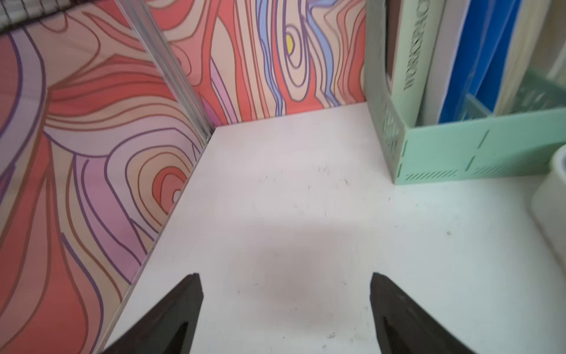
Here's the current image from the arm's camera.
Operator: Tell me the depth offset from the point at (x=336, y=42) to the point at (x=281, y=109).
(A) 0.10 metres
(B) 0.06 metres
Robot: A
Operator: From where this photo was taken, how far away is the point at (x=115, y=338)?
(A) 0.50 metres
(B) 0.35 metres
(C) 0.24 metres
Robot: C
Operator: Give the depth of the point at (x=61, y=99) relative to the camera.
(A) 1.14 metres
(B) 0.27 metres
(C) 0.55 metres
(D) 0.13 metres
Robot: B
Operator: The point at (x=393, y=88) or the point at (x=181, y=144): which one is farther away from the camera?
(A) the point at (x=181, y=144)
(B) the point at (x=393, y=88)
Robot: A
Operator: Distance from camera to the point at (x=373, y=179): does it exceed 0.7 metres?
(A) Yes
(B) No
Robot: B
